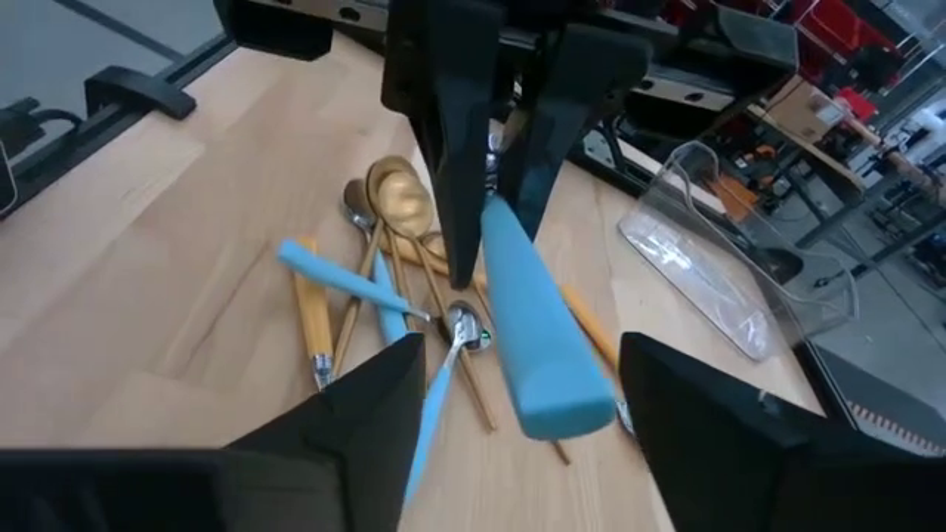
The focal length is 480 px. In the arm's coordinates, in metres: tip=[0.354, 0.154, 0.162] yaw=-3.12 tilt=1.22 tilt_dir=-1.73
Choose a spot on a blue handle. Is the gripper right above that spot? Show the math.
Blue handle: at (320, 271)
Where the gripper would land: (523, 348)
Gap right in the image ≈ -0.047 m
Gap up in the image ≈ 0.140 m
Image right, in the arm's axes = (cos(yaw), sin(yaw)) = (cos(-3.12), sin(-3.12)) = (-1.000, -0.022)
Image up, in the arm's axes = (-sin(yaw), cos(yaw)) = (0.022, -1.000)
Move = gap right * image right + gap up * image up = -0.047 * (-1.000, -0.022) + 0.140 * (0.022, -1.000) = (0.050, -0.139) m
Goal = tip + move = (0.354, 0.154) + (0.050, -0.139) = (0.404, 0.015) m
Distance to move = sqrt(0.050^2 + (-0.139)^2) = 0.148 m
Lined up (within 0.02 m)? 0.148 >= 0.02, so no
